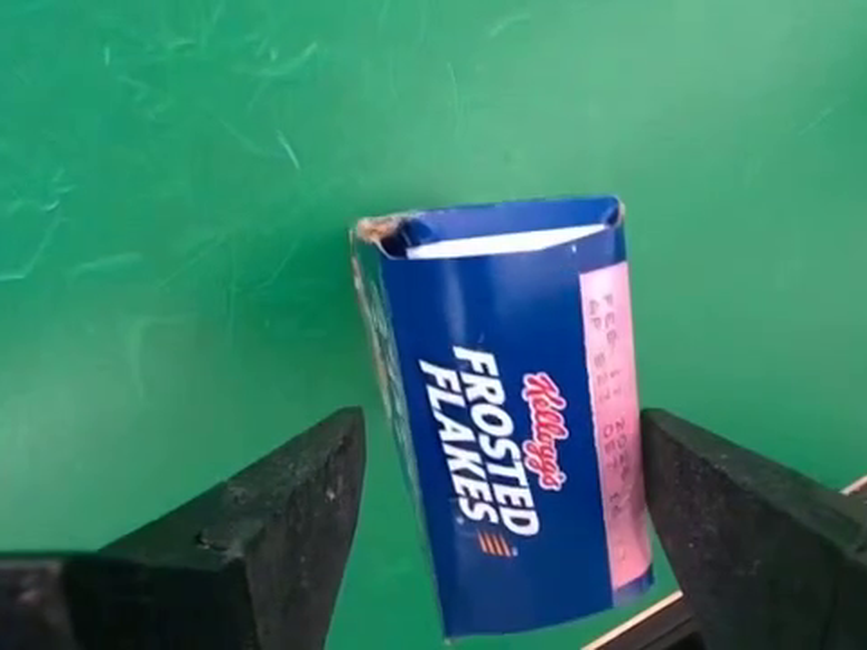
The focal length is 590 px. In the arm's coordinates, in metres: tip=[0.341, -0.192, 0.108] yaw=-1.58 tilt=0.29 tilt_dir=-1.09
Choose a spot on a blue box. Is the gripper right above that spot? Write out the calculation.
Blue box: at (503, 416)
Where the gripper would land: (503, 432)
Error right in the image ~ -0.007 m
Error up in the image ~ 0.011 m
Image right, in the arm's axes = (cos(yaw), sin(yaw)) = (cos(-1.58), sin(-1.58)) = (-0.009, -1.000)
Image up, in the arm's axes = (-sin(yaw), cos(yaw)) = (1.000, -0.009)
Move = error right * image right + error up * image up = -0.007 * (-0.009, -1.000) + 0.011 * (1.000, -0.009) = (0.011, 0.007) m
New position = tip + move = (0.341, -0.192) + (0.011, 0.007) = (0.352, -0.185) m
Distance to move = sqrt(0.011**2 + 0.007**2) = 0.013 m
Lined up (within 0.02 m)? 0.013 < 0.02, so yes
